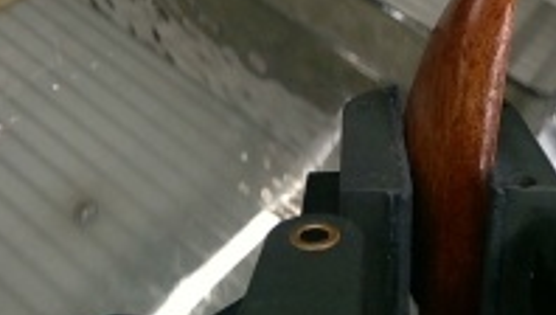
- viewer distance to the brown wooden utensil at (464,113): 7.7 centimeters.
- the surface at (273,40) observed depth: 22.6 centimeters.
- nearer item, the surface at (445,217) vs the surface at (7,310): The surface at (445,217).
- more distant of the surface at (68,150) / the surface at (327,80): The surface at (68,150).
- distance from camera to the surface at (417,127): 8.4 centimeters.
